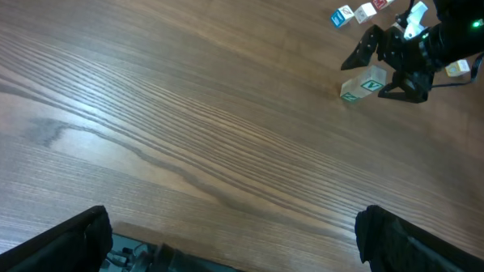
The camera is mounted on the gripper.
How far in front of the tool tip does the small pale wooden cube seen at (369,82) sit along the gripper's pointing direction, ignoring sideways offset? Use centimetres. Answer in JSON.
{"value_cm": 37.5}

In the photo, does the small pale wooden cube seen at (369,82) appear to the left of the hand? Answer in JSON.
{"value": false}

